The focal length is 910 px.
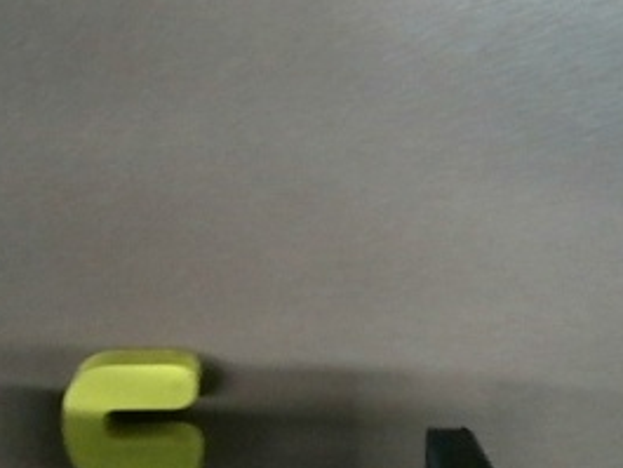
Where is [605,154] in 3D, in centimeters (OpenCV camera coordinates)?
(5.2, -1.5, 16.6)

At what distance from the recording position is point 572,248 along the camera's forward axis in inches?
6.71

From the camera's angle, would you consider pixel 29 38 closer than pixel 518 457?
Yes

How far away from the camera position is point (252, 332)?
17.1 centimetres

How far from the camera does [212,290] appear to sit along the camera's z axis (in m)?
0.17

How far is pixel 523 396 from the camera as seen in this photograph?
0.581 feet

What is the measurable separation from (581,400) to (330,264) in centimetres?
5.3

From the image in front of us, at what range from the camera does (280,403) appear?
0.17m

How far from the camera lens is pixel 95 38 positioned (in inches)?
6.09

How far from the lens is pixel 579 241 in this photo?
170mm

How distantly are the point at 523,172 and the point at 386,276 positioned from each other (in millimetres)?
30

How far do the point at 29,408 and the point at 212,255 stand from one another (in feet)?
0.15

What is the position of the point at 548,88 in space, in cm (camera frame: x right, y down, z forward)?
(4.1, -2.6, 16.3)

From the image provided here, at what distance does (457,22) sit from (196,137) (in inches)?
1.97

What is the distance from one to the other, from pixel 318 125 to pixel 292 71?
0.01m

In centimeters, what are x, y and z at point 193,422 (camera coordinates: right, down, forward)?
(-2.2, 3.5, 17.4)

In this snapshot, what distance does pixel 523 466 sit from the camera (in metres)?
0.18

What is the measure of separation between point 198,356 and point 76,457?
2.8 cm

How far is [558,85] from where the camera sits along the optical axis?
16.3 centimetres
